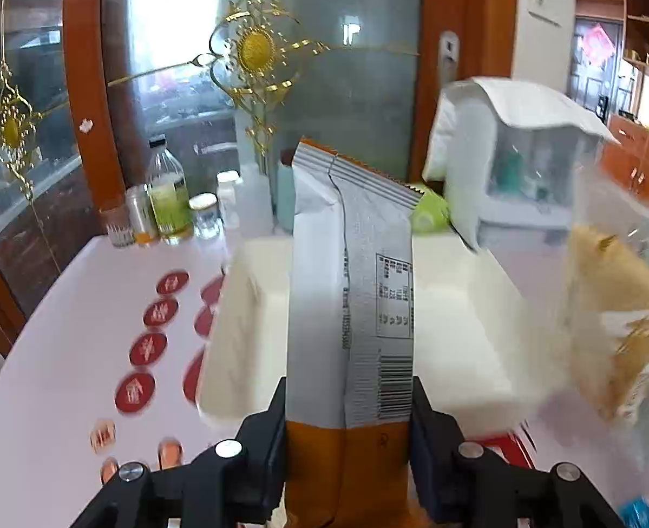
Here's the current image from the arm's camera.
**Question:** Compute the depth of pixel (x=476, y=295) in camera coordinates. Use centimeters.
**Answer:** 40.9 cm

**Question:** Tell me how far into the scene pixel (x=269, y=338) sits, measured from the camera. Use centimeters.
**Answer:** 39.0 cm

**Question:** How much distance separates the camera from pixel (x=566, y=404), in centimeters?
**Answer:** 28.4 cm

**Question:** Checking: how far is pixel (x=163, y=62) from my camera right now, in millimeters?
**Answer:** 488 mm

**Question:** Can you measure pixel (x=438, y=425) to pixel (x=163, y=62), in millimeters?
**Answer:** 680 mm

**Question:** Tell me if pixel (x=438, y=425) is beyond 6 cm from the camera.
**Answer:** Yes

